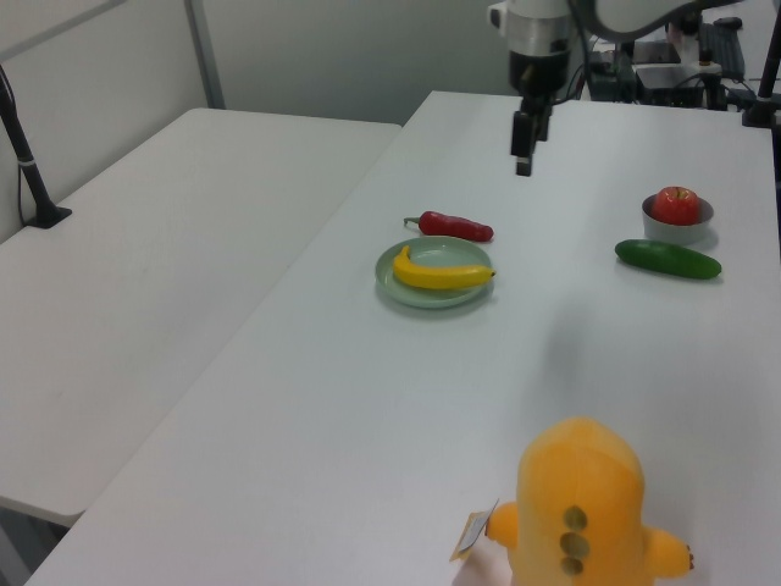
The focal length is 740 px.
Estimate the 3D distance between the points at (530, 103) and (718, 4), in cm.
25.6
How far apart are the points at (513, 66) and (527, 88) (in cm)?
3.4
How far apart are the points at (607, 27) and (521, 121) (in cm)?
18.6
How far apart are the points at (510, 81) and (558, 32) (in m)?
0.10
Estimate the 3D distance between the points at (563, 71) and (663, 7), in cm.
18.7
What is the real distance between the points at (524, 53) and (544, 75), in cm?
4.1
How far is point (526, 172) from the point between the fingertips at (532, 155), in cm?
5.6
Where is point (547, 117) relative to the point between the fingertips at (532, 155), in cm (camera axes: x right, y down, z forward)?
2.1, -5.4, 0.1
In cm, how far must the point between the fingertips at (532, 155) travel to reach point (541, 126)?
8.1
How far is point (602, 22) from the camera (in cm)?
78.4
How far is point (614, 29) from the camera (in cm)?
78.7
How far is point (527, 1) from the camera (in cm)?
87.4
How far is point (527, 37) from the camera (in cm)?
89.9
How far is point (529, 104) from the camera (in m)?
0.97
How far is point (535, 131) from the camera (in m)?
0.99
